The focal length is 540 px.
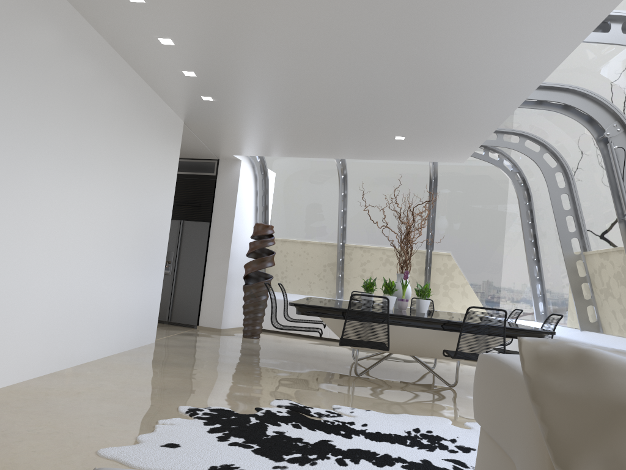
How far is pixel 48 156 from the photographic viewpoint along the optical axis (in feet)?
13.5

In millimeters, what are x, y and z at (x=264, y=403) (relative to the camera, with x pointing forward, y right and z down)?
(4196, -376, 1304)

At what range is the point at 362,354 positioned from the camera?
26.5ft

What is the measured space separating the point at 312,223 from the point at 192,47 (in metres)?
5.45

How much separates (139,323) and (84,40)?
3.24 metres

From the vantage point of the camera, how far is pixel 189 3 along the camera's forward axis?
3996 millimetres

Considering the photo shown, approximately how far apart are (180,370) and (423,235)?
5356mm

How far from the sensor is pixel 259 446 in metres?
3.08

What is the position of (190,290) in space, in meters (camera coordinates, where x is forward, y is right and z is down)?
(9.18, -2.08, 0.94)

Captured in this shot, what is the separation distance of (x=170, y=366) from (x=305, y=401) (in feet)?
5.36

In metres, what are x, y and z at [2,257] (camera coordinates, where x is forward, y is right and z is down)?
(3.67, -2.11, 0.15)

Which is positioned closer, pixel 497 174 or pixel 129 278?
pixel 129 278

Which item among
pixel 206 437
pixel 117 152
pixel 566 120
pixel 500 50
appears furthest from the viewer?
pixel 566 120

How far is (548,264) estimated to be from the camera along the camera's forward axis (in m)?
8.42

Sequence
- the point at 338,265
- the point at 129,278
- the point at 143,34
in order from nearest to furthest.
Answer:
1. the point at 143,34
2. the point at 129,278
3. the point at 338,265

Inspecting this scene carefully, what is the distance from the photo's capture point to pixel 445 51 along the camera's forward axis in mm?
4311

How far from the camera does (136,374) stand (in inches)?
189

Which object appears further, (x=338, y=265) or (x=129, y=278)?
(x=338, y=265)

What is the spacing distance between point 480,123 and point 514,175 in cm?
281

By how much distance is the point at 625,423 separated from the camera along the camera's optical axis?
0.60m

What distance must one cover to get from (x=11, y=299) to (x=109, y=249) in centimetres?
153

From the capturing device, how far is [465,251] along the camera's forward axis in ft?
30.0

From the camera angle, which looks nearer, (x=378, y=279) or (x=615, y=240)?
(x=615, y=240)
